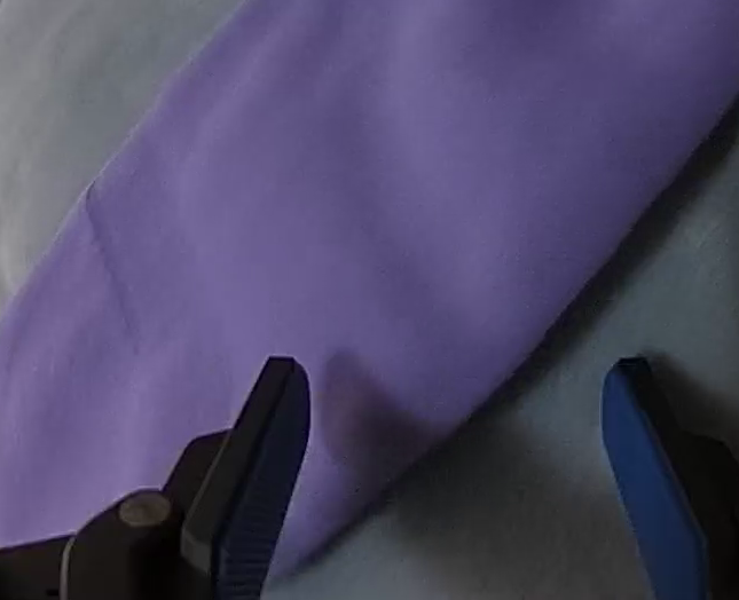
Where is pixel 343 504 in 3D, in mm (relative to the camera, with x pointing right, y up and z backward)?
(-6, -43, -144)

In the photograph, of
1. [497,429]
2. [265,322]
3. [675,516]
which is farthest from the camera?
[265,322]

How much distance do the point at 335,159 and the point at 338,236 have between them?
0.019 metres

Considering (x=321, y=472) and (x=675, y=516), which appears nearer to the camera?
(x=675, y=516)

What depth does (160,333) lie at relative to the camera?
19.7 cm

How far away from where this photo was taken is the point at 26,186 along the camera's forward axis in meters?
0.295

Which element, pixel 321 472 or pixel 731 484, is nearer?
pixel 731 484

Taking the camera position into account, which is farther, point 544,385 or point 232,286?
point 232,286

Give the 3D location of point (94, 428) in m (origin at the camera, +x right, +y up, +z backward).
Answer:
(-0.090, -0.044, -0.215)

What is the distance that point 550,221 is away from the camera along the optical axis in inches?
4.91

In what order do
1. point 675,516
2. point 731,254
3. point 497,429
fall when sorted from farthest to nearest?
point 497,429
point 731,254
point 675,516

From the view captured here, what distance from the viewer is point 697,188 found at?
0.115 metres

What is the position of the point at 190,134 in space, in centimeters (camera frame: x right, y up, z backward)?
(-5.4, 4.8, -20.1)

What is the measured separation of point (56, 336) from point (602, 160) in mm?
198

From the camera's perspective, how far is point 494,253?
0.428 ft

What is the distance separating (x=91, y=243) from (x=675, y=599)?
0.688 ft

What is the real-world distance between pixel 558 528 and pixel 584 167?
0.215 feet

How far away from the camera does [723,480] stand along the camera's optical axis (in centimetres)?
8.1

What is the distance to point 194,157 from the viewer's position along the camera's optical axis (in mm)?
198

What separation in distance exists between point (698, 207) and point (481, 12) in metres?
0.062

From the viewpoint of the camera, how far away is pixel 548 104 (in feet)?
0.418

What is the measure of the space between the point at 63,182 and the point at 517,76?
20.7 centimetres

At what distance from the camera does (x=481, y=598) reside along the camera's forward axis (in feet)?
0.406
